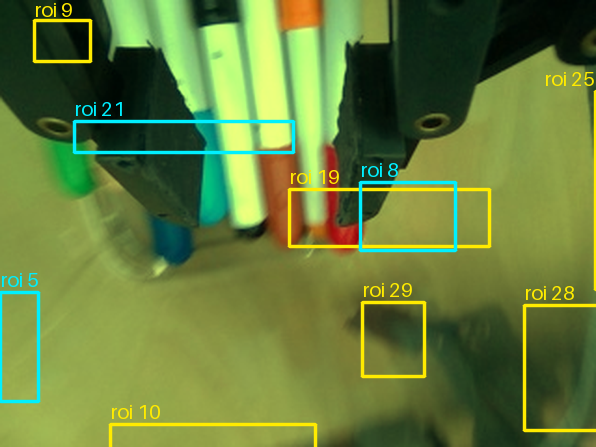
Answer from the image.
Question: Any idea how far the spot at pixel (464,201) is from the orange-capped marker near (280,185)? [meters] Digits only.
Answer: 0.104

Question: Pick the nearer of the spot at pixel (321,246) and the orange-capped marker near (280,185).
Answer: orange-capped marker near (280,185)

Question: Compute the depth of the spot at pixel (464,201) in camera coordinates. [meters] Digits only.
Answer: 0.212

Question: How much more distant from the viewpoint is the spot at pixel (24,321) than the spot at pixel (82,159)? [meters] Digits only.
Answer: 0.034

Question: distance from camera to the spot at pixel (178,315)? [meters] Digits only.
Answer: 0.206

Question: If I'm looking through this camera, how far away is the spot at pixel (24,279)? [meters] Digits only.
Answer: 0.188

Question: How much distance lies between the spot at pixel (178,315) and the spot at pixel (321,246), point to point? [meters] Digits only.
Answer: 0.081

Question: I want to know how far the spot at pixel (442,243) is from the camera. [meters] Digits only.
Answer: 0.217

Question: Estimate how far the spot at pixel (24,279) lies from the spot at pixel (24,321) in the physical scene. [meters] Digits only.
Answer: 0.022

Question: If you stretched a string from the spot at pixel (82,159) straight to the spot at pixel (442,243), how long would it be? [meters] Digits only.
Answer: 0.176

